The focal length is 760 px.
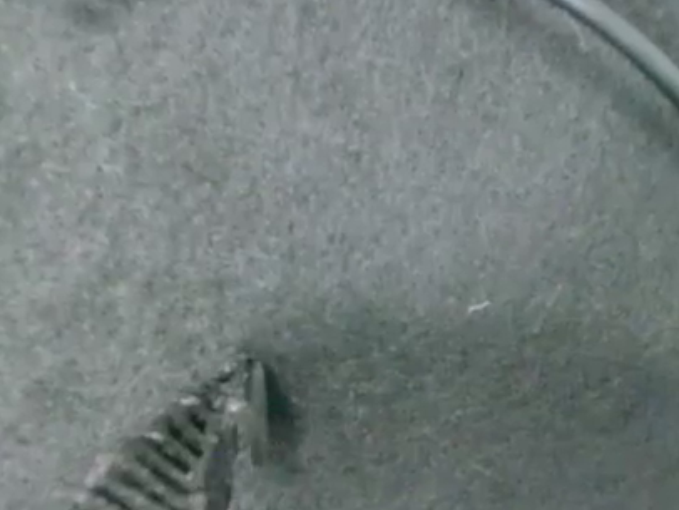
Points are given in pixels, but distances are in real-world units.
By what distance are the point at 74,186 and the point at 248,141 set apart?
1.04 inches

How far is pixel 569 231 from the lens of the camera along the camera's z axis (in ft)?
0.379

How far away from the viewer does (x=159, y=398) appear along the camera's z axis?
11.8 centimetres

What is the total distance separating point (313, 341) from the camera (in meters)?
0.118

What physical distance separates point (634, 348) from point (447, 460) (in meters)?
0.035

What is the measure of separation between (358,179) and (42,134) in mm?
46

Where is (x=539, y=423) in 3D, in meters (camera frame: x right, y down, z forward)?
(0.032, 0.027, 0.122)

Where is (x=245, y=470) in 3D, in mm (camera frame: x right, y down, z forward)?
(-15, 35, 121)

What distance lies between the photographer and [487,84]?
0.365 ft

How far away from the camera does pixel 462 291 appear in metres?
0.117

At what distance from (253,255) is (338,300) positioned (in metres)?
0.015

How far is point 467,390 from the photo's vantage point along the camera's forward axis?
0.396 ft

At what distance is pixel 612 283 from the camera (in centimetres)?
11.7

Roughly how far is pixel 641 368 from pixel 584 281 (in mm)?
17

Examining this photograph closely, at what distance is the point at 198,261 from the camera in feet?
0.376

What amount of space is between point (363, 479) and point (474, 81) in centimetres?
6.5

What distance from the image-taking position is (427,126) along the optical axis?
0.112m

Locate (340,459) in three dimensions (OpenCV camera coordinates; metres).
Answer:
(0.000, 0.033, 0.122)
